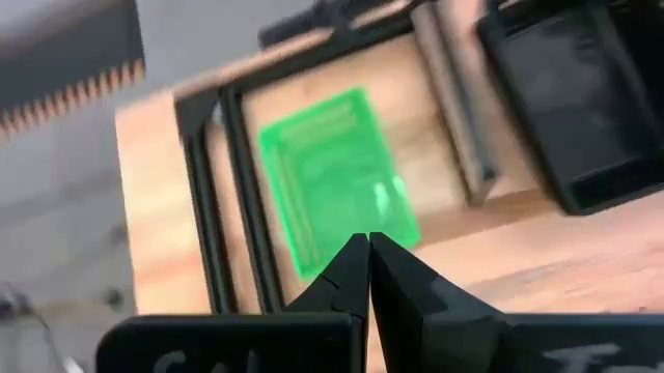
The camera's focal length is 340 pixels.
[request] If you measured from the camera, would the black basket at pixel (576, 93) or point (271, 38) be closer?
[reply] I'd say the black basket at pixel (576, 93).
[request] Are the camera and point (63, 221) separated by more than 2700 mm?
[reply] no
[request] Which of point (477, 140) and point (50, 64) is at the greater distance from the camera?
[reply] Point (50, 64).
[request] What's the camera's distance to point (356, 212)?
[reply] Roughly 354 mm.
